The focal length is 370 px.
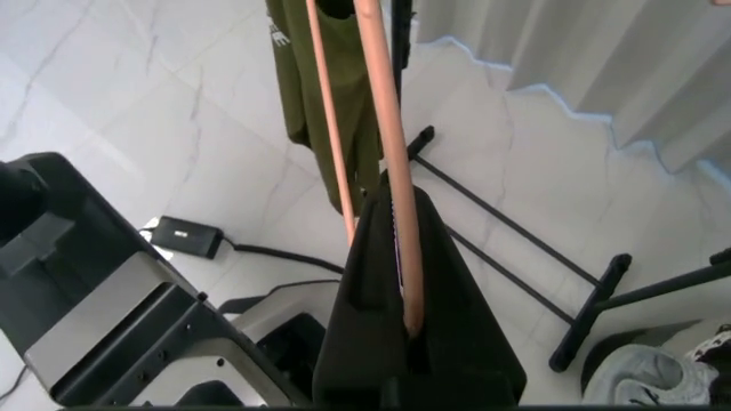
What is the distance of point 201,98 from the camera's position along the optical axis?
1395 mm

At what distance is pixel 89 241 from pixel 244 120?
1021mm

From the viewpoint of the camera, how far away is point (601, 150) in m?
1.24

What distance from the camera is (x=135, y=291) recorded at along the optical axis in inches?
14.64

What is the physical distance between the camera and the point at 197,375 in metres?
0.35

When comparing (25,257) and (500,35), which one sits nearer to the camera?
(25,257)

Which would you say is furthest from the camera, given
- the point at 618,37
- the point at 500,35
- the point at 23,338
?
the point at 500,35

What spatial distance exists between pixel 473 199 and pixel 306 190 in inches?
21.70

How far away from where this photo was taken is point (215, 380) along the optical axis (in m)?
0.35

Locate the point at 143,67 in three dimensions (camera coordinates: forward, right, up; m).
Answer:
(1.472, -0.883, 0.562)

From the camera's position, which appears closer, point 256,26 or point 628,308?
point 628,308

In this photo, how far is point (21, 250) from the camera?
39.1 cm

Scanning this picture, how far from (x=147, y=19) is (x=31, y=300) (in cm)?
162.0

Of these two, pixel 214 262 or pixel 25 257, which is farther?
pixel 214 262

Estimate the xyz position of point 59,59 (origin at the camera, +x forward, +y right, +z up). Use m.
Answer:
(1.511, -1.258, 0.613)

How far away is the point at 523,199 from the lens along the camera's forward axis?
1.19 meters

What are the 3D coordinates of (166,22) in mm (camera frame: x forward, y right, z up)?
(1569, -844, 798)

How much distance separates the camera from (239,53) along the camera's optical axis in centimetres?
148.3

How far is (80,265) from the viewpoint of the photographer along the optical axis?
389 mm

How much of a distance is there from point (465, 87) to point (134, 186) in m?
1.24

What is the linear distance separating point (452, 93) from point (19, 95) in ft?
5.59

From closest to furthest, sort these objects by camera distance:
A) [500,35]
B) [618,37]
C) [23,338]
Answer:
[23,338] → [618,37] → [500,35]

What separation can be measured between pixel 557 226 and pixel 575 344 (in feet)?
1.16
